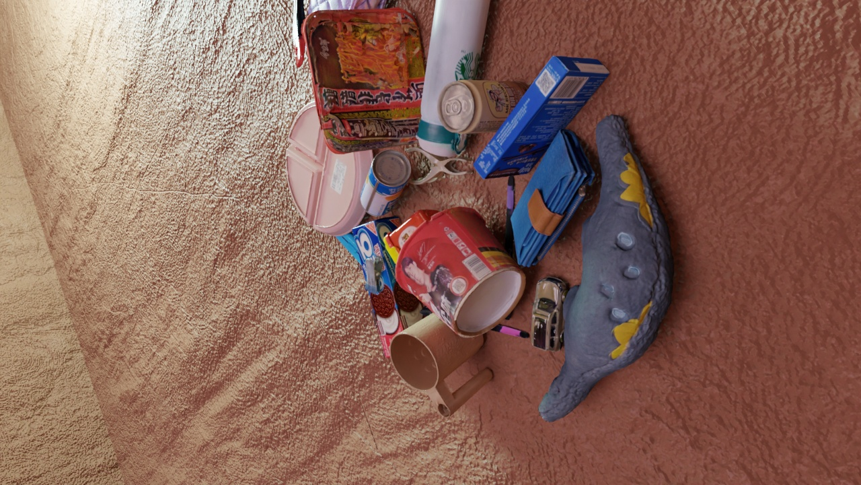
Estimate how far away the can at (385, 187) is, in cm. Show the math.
Endpoints: (397, 150), (374, 216)
Physical span ≈ 9.8 cm
Span in the image = √((397 − 374)² + (216 − 150)²) = 70 px
Focal length ≈ 620 px
Distance = focal length × physical span ÷ span in the image = 620 × 9.8 ÷ 70 = 86.8 cm
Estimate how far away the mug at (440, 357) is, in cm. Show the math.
Endpoints: (411, 325), (474, 394)
Physical span ≈ 12.5 cm
Span in the image = √((474 − 411)² + (394 − 325)²) = 93 px
Distance = focal length × physical span ÷ span in the image = 620 × 12.5 ÷ 93 = 83.3 cm
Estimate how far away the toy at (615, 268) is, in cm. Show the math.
Endpoints: (617, 115), (553, 421)
Physical span ≈ 33.0 cm
Span in the image = √((617 − 553)² + (421 − 115)²) = 313 px
Distance = focal length × physical span ÷ span in the image = 620 × 33.0 ÷ 313 = 65.4 cm
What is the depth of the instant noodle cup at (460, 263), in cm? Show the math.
Endpoints: (421, 224), (498, 324)
Physical span ≈ 15.5 cm
Span in the image = √((498 − 421)² + (324 − 224)²) = 126 px
Distance = focal length × physical span ÷ span in the image = 620 × 15.5 ÷ 126 = 76.3 cm
